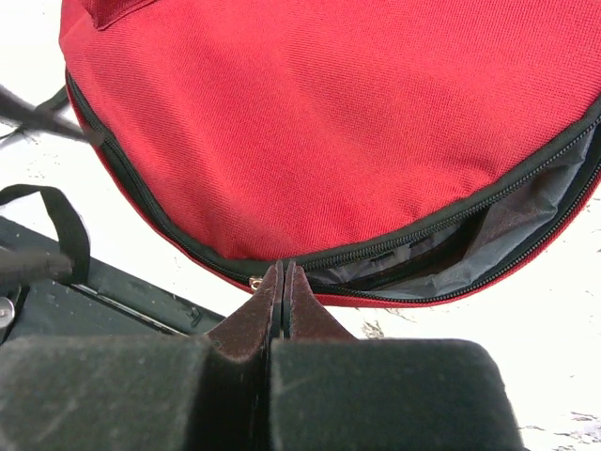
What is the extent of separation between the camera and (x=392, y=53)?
0.177m

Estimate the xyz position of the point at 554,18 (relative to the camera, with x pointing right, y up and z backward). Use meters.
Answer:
(0.115, 0.096, -0.167)

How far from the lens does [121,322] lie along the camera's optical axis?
334 millimetres

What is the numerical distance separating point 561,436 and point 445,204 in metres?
0.206

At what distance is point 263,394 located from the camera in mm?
55

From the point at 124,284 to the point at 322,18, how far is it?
0.281 metres

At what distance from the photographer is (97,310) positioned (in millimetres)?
340

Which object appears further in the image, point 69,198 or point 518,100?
point 69,198

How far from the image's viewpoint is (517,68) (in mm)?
169

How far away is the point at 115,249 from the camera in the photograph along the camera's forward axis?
0.337m

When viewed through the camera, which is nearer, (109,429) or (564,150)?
(109,429)

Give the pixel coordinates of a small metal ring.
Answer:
[254,282]

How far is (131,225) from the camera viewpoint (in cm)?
33.6

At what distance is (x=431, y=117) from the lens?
174 millimetres

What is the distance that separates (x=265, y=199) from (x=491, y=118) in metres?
0.114

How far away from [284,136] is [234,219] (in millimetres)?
48

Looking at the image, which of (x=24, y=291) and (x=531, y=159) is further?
(x=24, y=291)

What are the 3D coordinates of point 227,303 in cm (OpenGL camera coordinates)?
(-6.3, -6.3, -31.0)
